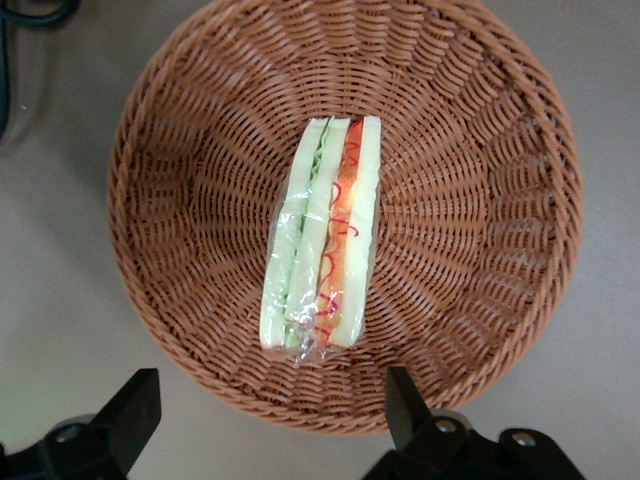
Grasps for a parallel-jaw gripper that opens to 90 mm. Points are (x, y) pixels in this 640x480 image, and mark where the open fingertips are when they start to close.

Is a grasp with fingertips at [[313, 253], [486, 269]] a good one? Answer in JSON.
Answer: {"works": false, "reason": "finger_hits_object"}

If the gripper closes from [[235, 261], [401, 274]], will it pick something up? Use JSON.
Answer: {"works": true}

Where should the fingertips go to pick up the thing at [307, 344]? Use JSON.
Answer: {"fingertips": [[255, 249], [381, 282]]}

